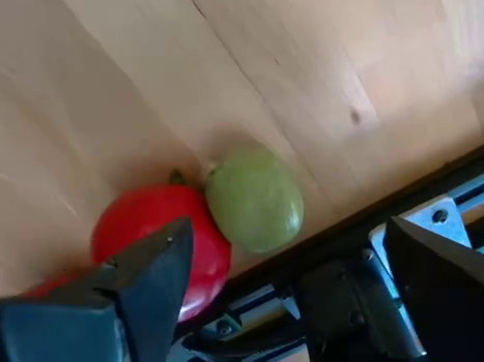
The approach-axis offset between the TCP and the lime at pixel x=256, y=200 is 4.1 cm.
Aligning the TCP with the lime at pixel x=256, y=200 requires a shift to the left.
